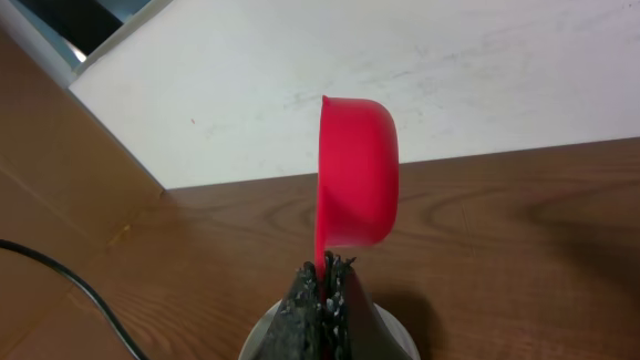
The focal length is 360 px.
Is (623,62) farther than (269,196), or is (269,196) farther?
(269,196)

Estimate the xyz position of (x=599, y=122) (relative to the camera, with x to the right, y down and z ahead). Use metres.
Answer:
(0.301, -0.062, 0.385)

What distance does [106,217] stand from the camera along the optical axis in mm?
930

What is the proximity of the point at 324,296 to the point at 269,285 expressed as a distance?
0.432 meters

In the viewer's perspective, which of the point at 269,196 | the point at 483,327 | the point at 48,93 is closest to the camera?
the point at 483,327

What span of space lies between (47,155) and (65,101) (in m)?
0.143

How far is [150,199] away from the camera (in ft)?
3.337

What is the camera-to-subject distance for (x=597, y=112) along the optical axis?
0.378 metres

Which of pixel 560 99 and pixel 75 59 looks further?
pixel 75 59

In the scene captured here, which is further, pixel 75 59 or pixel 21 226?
pixel 75 59

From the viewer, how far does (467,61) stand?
1.315ft

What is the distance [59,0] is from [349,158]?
0.968 m

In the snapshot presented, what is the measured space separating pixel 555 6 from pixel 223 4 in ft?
1.304

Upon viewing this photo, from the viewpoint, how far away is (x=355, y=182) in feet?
0.313

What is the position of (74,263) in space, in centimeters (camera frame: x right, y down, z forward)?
(-60.1, 20.4, 86.9)

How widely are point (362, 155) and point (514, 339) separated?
0.280 metres

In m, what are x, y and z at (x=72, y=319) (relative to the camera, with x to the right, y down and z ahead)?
(-0.496, 0.280, 0.713)

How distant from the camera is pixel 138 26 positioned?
0.608 metres

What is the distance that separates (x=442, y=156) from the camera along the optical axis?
19.94 inches

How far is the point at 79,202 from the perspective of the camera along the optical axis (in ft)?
2.894

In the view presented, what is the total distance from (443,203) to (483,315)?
15.3 centimetres

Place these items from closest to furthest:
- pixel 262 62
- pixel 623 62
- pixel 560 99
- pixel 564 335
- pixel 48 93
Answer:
pixel 564 335 → pixel 623 62 → pixel 560 99 → pixel 262 62 → pixel 48 93

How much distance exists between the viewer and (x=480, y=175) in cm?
45.0
